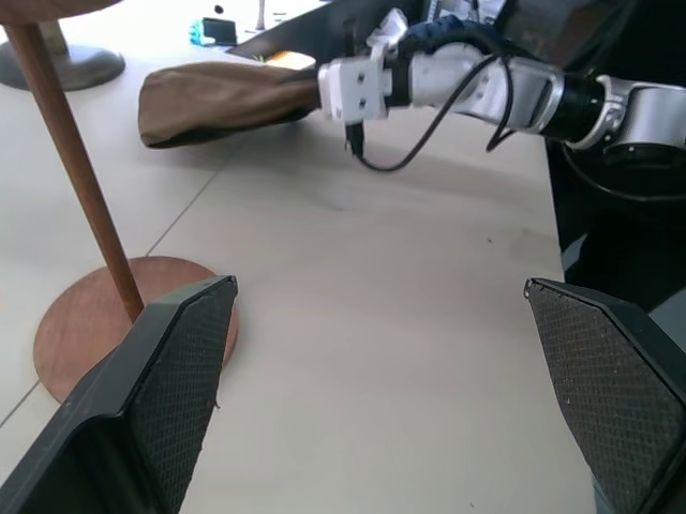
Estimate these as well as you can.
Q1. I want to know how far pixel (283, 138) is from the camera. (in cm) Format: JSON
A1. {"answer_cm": 53.3}

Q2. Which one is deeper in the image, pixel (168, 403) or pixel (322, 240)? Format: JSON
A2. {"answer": "pixel (322, 240)"}

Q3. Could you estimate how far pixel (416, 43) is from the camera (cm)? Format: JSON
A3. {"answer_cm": 37.4}

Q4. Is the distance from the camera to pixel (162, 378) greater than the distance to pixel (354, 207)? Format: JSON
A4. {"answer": false}

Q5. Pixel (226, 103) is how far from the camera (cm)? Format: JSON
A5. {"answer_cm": 43.3}

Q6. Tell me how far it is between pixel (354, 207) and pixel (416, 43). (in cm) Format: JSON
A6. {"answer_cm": 17.0}

